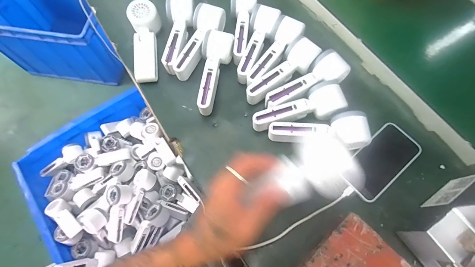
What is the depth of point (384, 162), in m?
0.435
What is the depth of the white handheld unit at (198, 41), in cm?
49.7
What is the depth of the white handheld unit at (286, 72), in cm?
47.7
